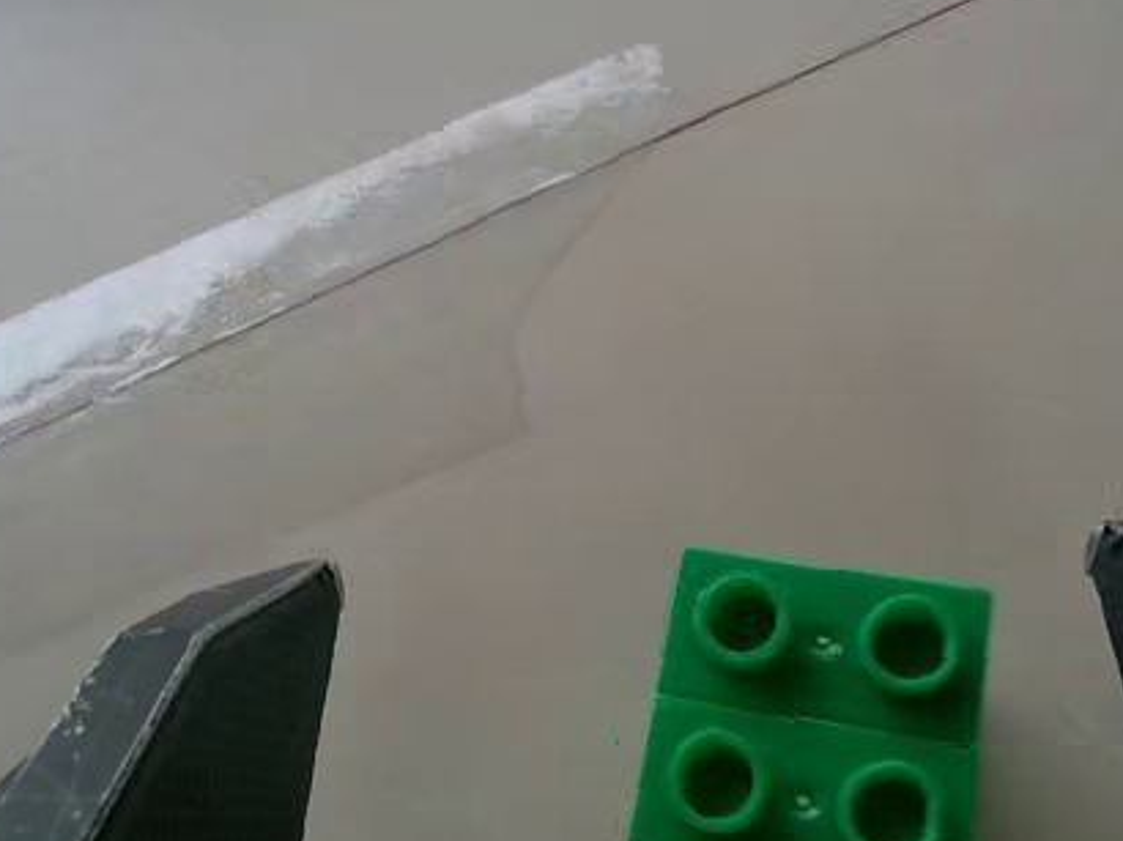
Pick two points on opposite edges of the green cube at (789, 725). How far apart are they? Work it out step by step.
Real size ≈ 3.0 cm
Edge pixels: (657, 703), (976, 756)
Apparent size = √((976 - 657)² + (756 - 703)²) = 323 px
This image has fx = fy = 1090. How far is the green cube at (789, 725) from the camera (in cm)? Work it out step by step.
Distance from the camera = focal length · real size / apparent size = 1090 · 3.0 / 323 = 10.1 cm
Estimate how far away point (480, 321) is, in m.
0.158
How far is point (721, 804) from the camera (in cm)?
10.2
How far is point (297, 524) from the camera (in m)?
0.149
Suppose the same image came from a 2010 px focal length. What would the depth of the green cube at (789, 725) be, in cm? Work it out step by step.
Distance from the camera = focal length · real size / apparent size = 2010 · 3.0 / 323 = 18.7 cm
